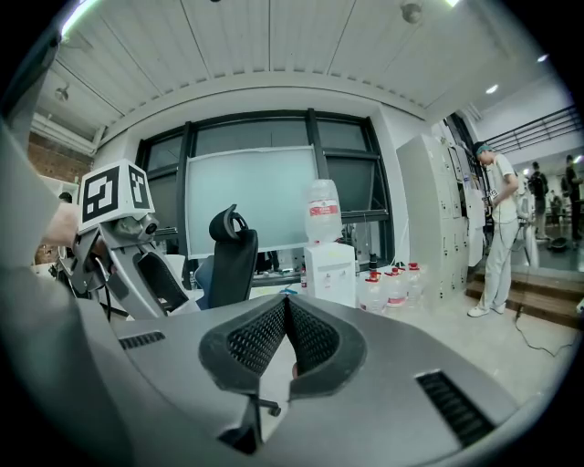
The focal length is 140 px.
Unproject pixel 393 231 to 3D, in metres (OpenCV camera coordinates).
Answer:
(1.339, 0.020, 1.572)

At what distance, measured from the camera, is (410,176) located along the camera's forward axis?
3.949ft

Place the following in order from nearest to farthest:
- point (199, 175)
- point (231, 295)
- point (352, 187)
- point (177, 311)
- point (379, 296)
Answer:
point (177, 311) < point (231, 295) < point (379, 296) < point (199, 175) < point (352, 187)

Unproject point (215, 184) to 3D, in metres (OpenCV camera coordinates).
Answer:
(-0.885, -0.526, 1.451)

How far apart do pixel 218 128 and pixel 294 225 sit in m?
1.691

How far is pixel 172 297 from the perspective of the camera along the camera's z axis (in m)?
0.149

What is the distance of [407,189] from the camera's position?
1280mm

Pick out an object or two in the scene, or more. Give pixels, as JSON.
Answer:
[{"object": "water dispenser", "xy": [328, 269]}]

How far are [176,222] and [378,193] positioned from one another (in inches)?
103.04

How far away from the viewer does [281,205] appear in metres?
1.514

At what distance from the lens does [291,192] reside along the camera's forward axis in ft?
4.999

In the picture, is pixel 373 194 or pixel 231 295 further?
pixel 373 194

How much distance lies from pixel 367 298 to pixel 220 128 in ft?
8.638

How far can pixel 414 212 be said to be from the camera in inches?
48.08

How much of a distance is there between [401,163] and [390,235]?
3.034 feet

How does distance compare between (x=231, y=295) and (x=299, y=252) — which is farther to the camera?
(x=299, y=252)

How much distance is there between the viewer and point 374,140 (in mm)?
1588

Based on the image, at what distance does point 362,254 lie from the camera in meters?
2.054
